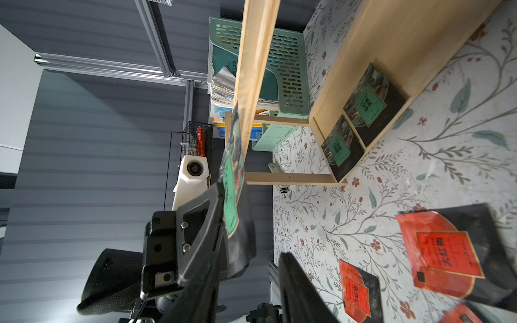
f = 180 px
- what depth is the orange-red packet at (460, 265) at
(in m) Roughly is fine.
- Somewhere near 0.18 m.
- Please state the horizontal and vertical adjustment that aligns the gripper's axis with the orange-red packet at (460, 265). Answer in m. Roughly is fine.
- Shift 0.21 m right and 0.09 m down.
